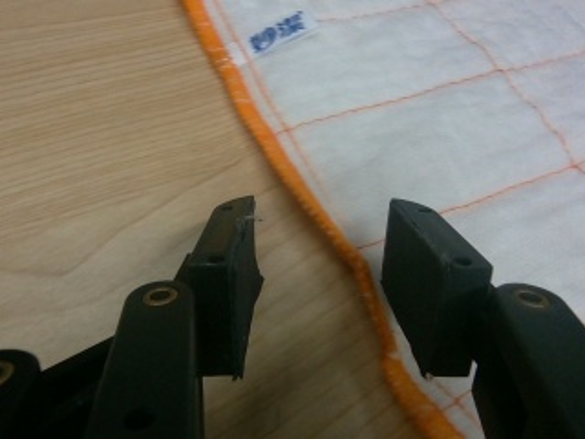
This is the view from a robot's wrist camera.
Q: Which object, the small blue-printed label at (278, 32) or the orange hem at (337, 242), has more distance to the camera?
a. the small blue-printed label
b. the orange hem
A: a
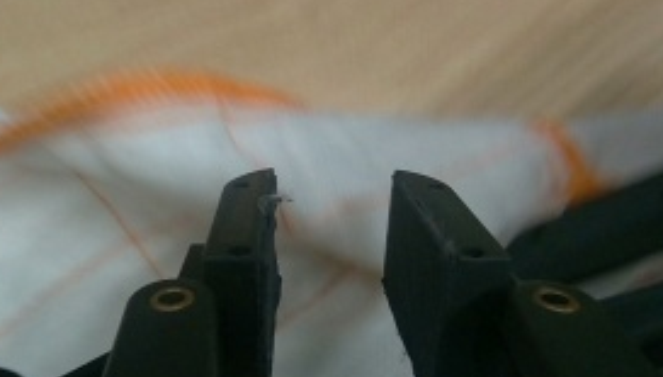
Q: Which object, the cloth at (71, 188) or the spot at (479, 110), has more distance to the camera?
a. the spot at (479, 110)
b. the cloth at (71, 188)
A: a
